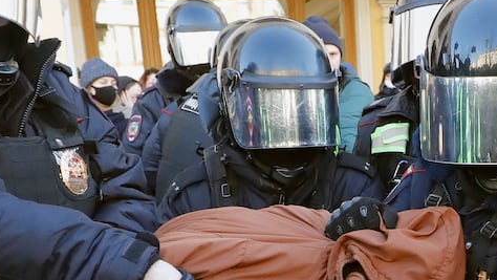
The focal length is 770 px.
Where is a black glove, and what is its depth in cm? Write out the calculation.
Location: (359, 216)
Endpoints: (324, 227), (393, 209)
Span in the image = √((393 - 324)² + (227 - 209)²) = 71 px
Actual span ≈ 11.7 cm
Depth = focal length × actual span / span in the image = 770 × 11.7 / 71 = 126.9 cm
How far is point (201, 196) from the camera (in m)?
1.78
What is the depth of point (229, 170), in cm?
178.2
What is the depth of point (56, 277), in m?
1.04
